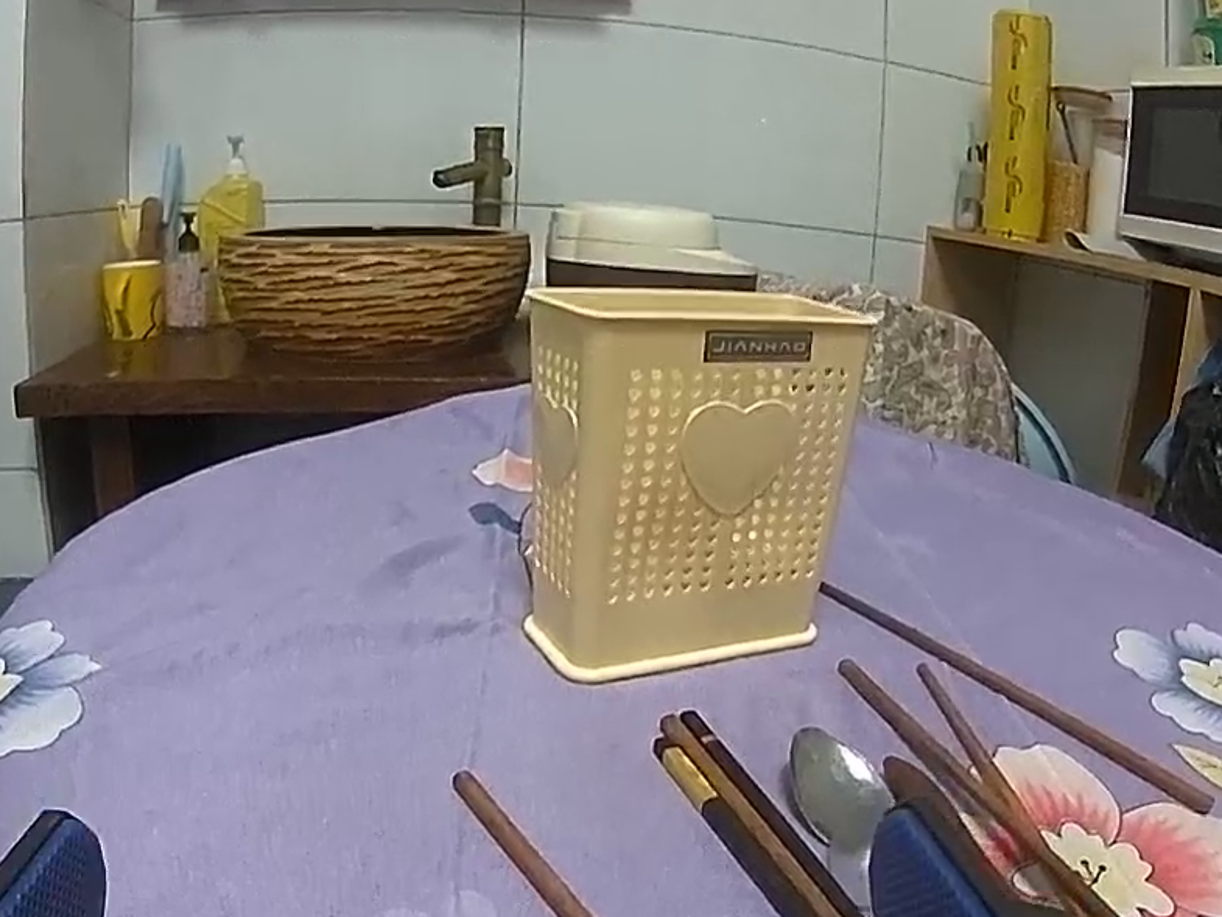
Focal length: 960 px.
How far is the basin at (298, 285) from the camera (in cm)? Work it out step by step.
True size ≈ 13.8 cm
Edge pixels: (374, 226), (374, 352)
Size in pixels = 352 - 226 = 126 px
Distance = focal length · true size / size in pixels = 960 · 13.8 / 126 = 105.1 cm
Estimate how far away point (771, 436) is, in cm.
37.9
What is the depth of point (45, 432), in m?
1.05
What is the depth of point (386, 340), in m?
1.02
